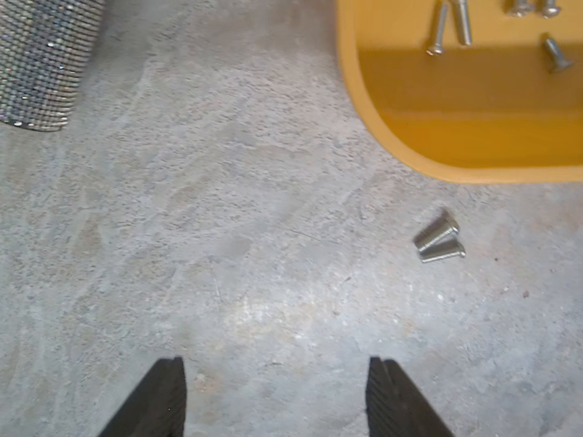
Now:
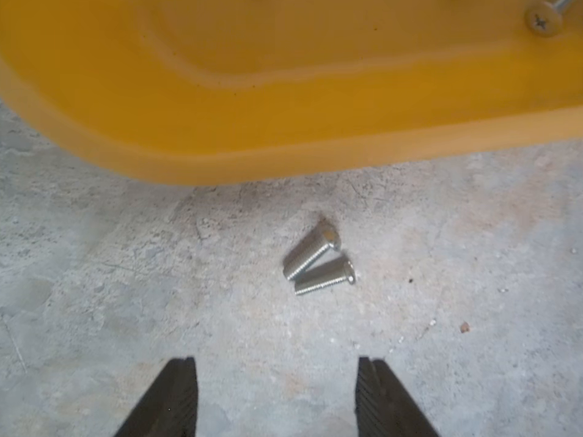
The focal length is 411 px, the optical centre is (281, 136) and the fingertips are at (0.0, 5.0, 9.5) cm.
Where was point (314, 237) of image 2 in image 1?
[439, 224]
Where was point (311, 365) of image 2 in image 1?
[422, 313]
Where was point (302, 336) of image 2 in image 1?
[419, 292]
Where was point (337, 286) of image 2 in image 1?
[448, 259]
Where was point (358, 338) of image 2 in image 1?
[456, 296]
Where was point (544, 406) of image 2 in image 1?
[569, 351]
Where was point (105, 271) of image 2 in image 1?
[291, 235]
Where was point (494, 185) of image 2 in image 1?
[557, 200]
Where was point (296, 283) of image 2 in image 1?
[421, 254]
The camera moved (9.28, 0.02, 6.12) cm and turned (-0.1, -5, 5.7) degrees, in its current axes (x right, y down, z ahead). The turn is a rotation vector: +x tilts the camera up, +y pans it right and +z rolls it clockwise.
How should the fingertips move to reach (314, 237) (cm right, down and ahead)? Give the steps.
Same point in image 1: (439, 224)
Lens distortion: small
With the camera's turn undone = (439, 224) rotated by (0.1, 5, -5.7) degrees = (490, 208)
Disparity in x = 490 - 314 = 176 px
Pixels from centre = 490 - 281 = 209 px
Depth = (focal length * move right - pixels from centre * move ahead) / disparity = (411 * 9.28 - 209 * 6.12) / 176 = (3814.08 - 1279.08) / 176 = 2535 / 176 = 14.4 cm
Right of the camera ≈ 1.2 cm
Down from the camera ≈ 3.3 cm
Offset = (right, down, depth) - fingertips = (1.2, 3.3, 14.4) - (0.0, 5.0, 9.5) = (1.2, -1.7, 4.9) cm
Between the fingers? no
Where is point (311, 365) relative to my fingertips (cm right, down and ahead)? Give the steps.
Same point in image 1: (422, 313)
Lens distortion: small
With the camera's turn undone = (422, 313) rotated by (0.1, 5, -5.7) degrees = (481, 301)
Disparity in x = 481 - 311 = 170 px
Pixels from centre = 481 - 281 = 200 px
Depth = (focal length * move right - pixels from centre * move ahead) / disparity = (411 * 9.28 - 200 * 6.12) / 170 = (3814.08 - 1224) / 170 = 2590.08 / 170 = 15.2 cm
Right of the camera ≈ 1.1 cm
Down from the camera ≈ 7.9 cm
Offset = (right, down, depth) - fingertips = (1.1, 7.9, 15.2) - (0.0, 5.0, 9.5) = (1.1, 2.9, 5.7) cm
Between the fingers? no
